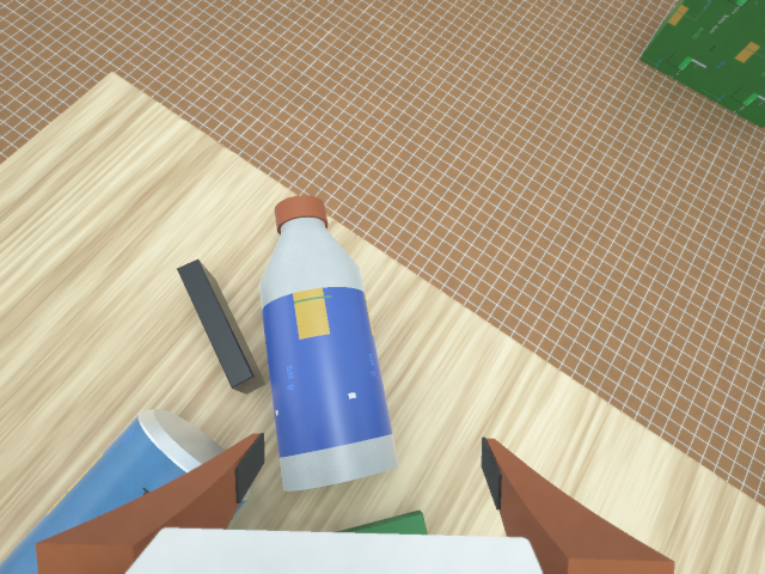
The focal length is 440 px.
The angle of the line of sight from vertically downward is 19°.
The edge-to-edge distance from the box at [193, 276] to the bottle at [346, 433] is 0.3 inches.
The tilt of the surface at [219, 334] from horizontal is 0°.
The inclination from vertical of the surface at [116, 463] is 58°.
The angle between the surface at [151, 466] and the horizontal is 7°.
